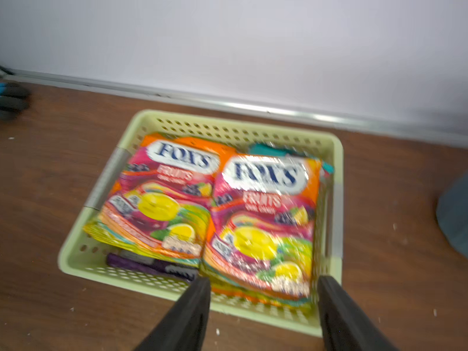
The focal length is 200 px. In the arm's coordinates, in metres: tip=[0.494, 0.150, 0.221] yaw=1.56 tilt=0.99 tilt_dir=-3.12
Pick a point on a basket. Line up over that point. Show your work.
Basket: at (81, 261)
Where the gripper would land: (259, 295)
Offset right in the image ≈ -0.210 m
Offset up in the image ≈ 0.031 m
Image right, in the arm's axes = (cos(yaw), sin(yaw)) = (cos(1.56), sin(1.56)) = (0.011, 1.000)
Image up, in the arm's axes = (-sin(yaw), cos(yaw)) = (-1.000, 0.011)
Move = offset right · image right + offset up · image up = -0.210 · (0.011, 1.000) + 0.031 · (-1.000, 0.011) = (-0.033, -0.210) m
Goal = tip + move = (0.494, 0.150) + (-0.033, -0.210) = (0.461, -0.060) m
Length of the move = √((-0.033)² + (-0.210)²) = 0.213 m
Already lined up (within 0.02 m)? 0.213 ≥ 0.02, so no
